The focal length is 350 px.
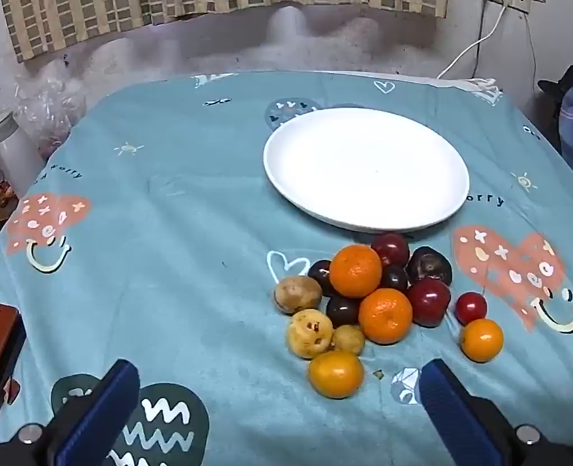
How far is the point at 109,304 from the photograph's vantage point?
302 millimetres

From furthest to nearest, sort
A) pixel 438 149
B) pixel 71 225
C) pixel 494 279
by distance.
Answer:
pixel 438 149 > pixel 71 225 > pixel 494 279

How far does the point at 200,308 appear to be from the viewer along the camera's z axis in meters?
0.30

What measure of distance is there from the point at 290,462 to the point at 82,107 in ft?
4.48

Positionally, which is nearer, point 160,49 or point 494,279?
point 494,279

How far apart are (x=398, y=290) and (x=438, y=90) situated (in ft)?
1.69

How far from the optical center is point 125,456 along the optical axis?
204mm

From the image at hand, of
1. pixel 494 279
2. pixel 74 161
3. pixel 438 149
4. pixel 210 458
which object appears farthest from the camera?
pixel 74 161

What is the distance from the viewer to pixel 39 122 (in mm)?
903

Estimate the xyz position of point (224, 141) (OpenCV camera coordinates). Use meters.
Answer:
(-0.088, -0.133, 0.483)

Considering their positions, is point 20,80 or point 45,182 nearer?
point 45,182

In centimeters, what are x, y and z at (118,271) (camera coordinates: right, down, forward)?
(-17.7, 3.8, 33.1)

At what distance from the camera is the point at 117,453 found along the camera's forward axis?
205 mm

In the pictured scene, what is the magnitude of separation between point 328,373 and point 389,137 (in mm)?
360

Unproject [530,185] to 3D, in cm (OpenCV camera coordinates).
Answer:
(35.4, -7.8, 40.9)

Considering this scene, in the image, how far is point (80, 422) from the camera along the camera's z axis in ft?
0.21

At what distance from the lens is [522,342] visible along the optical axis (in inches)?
10.23

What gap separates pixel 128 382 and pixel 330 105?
1.741ft

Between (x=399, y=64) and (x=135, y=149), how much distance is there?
38.68 inches

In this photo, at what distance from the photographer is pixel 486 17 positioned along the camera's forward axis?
2.894ft

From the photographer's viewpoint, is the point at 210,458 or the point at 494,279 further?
the point at 494,279

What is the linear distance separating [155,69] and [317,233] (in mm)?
1033

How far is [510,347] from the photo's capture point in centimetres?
25.8
